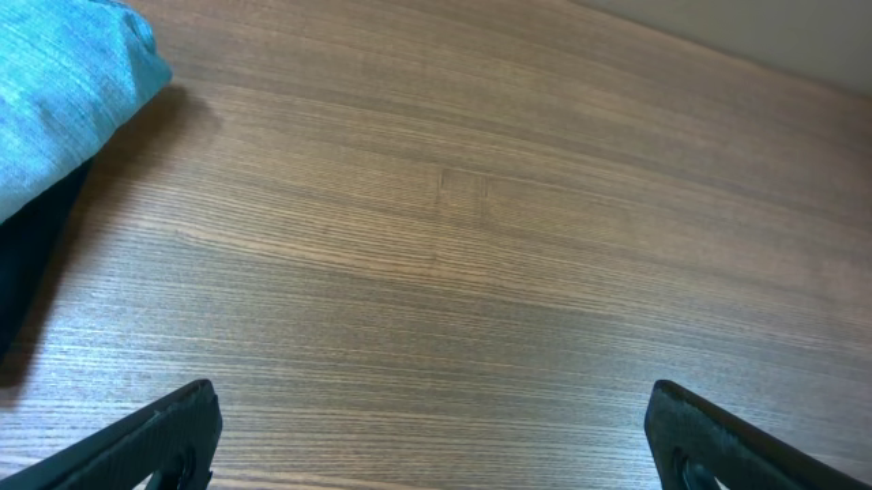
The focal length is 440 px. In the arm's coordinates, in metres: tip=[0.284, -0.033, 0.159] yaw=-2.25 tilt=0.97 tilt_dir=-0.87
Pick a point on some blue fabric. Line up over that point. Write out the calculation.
Blue fabric: at (83, 67)
Where the gripper would land: (351, 449)
Error right in the image ≈ -0.165 m
Error up in the image ≈ 0.177 m
Image right, in the arm's axes = (cos(yaw), sin(yaw)) = (cos(-2.25), sin(-2.25)) = (-0.628, -0.778)
Image up, in the arm's axes = (-sin(yaw), cos(yaw)) = (0.778, -0.628)
Move = error right · image right + error up · image up = -0.165 · (-0.628, -0.778) + 0.177 · (0.778, -0.628) = (0.241, 0.017) m
Target = tip + move = (0.284, -0.033) + (0.241, 0.017) = (0.525, -0.016) m
Distance to move = √(0.241² + 0.017²) = 0.242 m
Lined up already (within 0.02 m)? 0.242 ≥ 0.02, so no
